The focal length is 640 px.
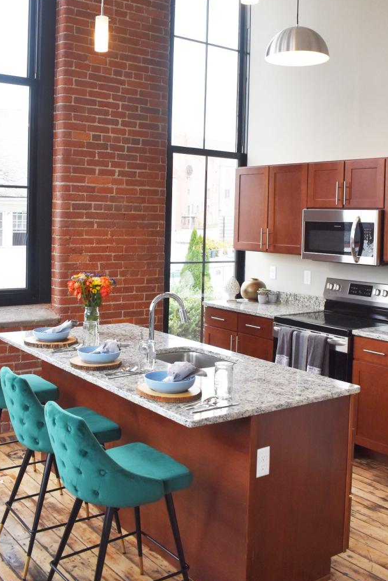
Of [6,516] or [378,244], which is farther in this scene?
[378,244]

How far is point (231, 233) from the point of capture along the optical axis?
6.10 metres

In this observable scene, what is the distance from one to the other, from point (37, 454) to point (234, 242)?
2.53 meters

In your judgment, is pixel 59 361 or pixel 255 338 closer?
pixel 59 361

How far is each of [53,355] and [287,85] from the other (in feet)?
11.6

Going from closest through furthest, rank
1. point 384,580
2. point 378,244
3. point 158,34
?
point 384,580 < point 378,244 < point 158,34

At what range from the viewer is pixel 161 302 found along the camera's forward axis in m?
5.65

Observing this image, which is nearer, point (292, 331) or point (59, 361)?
point (59, 361)

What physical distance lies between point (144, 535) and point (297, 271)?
122 inches

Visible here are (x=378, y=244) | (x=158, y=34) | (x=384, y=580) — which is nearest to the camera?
(x=384, y=580)

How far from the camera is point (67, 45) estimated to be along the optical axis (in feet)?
15.9

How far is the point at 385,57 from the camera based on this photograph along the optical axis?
4.77m

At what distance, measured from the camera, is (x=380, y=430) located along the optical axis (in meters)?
4.21

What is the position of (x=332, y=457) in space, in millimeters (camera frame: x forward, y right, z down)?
(2901, 615, 740)

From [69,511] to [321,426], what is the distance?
4.99 ft

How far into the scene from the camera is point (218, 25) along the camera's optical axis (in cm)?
587

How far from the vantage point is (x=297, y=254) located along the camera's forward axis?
519 centimetres

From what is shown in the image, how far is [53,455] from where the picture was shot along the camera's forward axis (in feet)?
9.87

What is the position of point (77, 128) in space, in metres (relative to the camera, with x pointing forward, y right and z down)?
(4.95, -0.91, -1.27)

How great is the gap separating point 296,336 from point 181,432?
1.91 metres

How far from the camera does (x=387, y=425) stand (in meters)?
4.17

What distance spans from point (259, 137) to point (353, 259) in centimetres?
189

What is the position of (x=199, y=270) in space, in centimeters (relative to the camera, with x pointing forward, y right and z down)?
(595, 5, -19)
